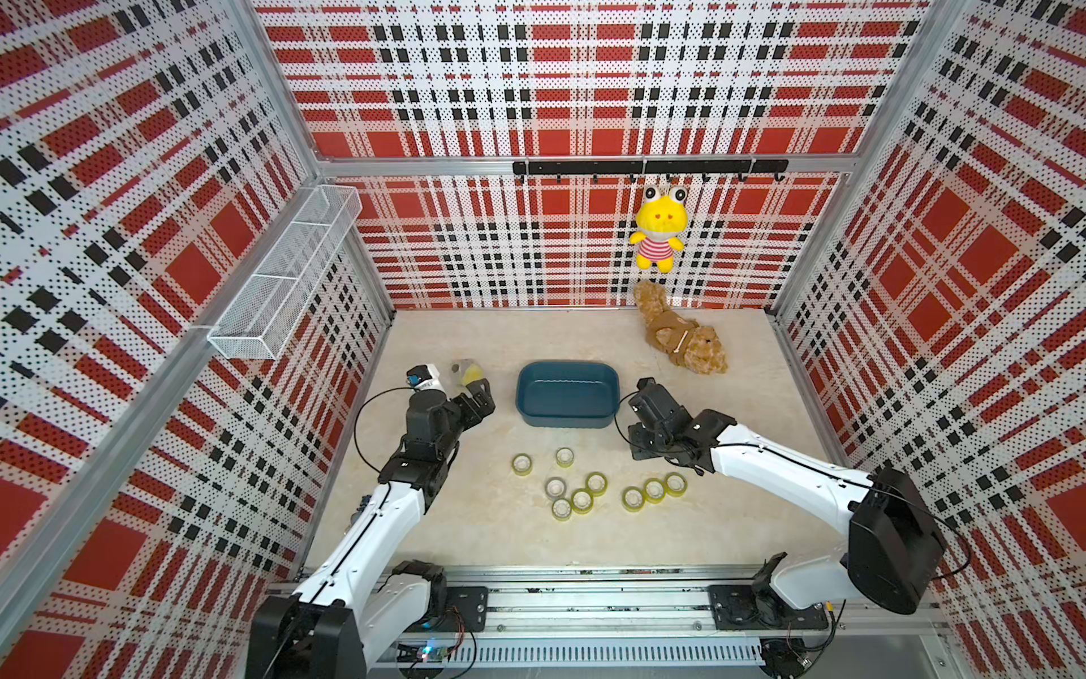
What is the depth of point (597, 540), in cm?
83.6
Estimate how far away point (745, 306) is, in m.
1.270
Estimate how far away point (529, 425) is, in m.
0.991
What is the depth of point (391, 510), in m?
0.533
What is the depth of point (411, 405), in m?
0.625
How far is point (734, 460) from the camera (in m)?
0.553
